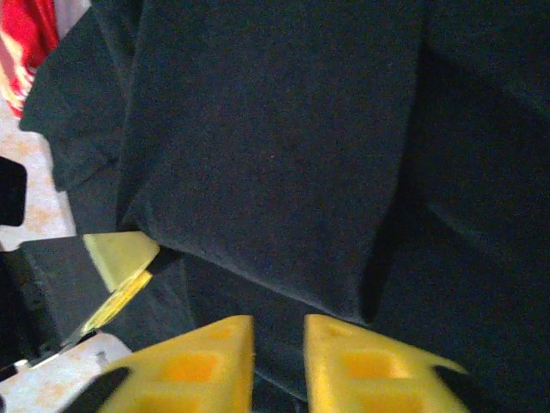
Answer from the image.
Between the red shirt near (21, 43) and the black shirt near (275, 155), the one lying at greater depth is the red shirt.
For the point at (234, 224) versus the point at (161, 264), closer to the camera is the point at (234, 224).
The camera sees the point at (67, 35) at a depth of 28.3 cm.
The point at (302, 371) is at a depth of 19.6 cm.
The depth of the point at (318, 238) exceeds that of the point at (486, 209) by 4.2 cm.
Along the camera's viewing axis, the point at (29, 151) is 67.9 cm out.
